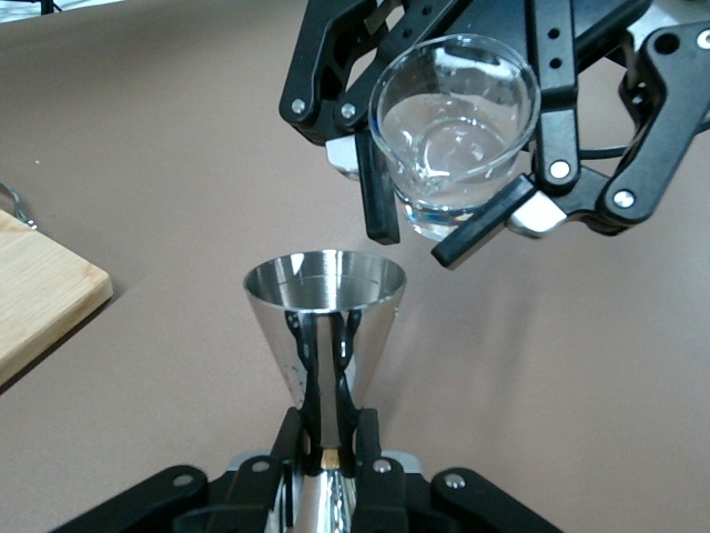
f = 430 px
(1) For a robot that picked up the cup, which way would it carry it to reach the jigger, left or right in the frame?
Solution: left
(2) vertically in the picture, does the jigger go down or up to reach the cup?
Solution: up
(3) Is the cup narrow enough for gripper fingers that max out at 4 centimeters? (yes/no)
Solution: no
